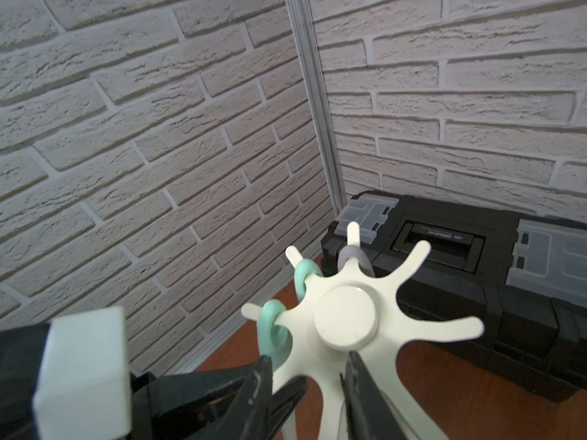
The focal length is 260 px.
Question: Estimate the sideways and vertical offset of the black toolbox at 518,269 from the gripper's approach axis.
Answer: right 27.9 centimeters; down 11.7 centimeters

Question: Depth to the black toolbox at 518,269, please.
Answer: ~34.4 centimeters

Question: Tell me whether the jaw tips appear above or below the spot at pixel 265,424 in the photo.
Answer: above

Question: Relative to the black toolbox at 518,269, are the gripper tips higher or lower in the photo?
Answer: lower

